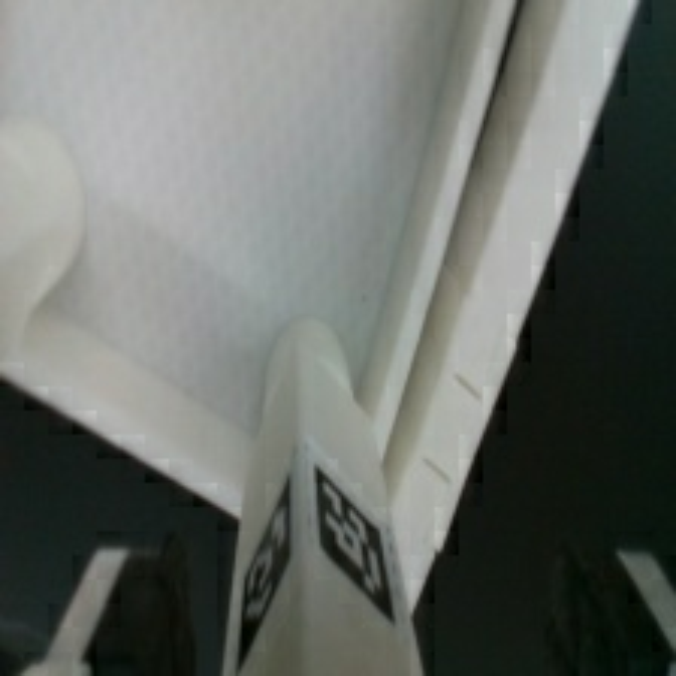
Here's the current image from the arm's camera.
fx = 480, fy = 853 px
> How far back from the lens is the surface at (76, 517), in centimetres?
19.0 cm
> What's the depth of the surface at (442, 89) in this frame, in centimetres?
17.3 cm
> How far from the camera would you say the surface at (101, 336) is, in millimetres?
176 mm
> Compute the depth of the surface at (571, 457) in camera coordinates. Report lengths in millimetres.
210 mm
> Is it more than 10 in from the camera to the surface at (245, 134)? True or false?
False
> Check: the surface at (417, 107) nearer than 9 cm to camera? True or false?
False
